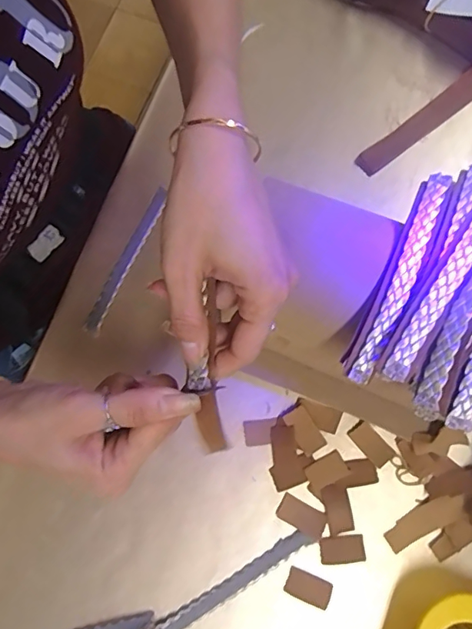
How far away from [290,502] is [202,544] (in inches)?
2.94

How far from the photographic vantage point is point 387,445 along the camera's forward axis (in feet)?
1.245

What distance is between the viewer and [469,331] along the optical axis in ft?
0.851

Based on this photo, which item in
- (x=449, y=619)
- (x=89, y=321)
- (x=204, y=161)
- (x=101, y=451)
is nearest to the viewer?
(x=204, y=161)

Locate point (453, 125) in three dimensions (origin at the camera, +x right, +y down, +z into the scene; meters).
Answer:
(0.191, -0.165, 0.421)

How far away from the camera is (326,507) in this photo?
1.216 feet

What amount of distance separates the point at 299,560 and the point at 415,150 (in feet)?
1.163

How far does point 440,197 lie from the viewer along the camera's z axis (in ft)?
0.961

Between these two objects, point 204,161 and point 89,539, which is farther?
point 89,539

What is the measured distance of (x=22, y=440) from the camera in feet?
0.837

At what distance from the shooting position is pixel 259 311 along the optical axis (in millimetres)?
244

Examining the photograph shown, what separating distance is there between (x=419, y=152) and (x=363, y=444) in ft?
0.840

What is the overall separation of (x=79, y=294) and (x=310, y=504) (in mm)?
257

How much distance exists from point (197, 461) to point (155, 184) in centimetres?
23.9

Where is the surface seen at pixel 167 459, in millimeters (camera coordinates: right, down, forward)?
(-55, 117, 387)

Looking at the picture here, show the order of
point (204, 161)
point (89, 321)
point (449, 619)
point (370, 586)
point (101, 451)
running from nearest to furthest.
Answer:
1. point (204, 161)
2. point (101, 451)
3. point (449, 619)
4. point (370, 586)
5. point (89, 321)

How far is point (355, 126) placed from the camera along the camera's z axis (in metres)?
0.429

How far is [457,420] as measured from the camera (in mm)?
269

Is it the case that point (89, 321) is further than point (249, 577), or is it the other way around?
point (89, 321)

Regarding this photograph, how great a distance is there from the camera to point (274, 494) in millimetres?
376

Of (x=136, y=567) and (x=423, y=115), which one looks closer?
(x=136, y=567)

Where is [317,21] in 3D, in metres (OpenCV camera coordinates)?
(0.077, -0.277, 0.453)

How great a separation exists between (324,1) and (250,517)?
1.538 ft
